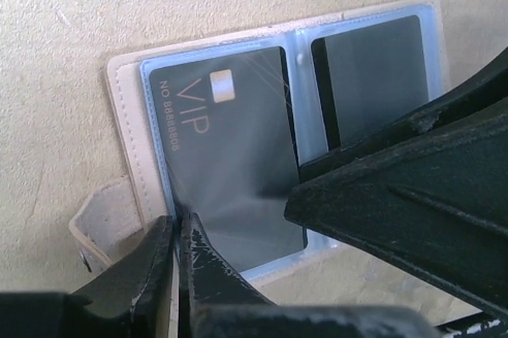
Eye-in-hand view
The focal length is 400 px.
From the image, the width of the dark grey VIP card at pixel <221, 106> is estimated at 5.2 cm.
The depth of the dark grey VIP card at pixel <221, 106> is 15.2 cm.
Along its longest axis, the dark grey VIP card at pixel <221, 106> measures 8.5 cm.
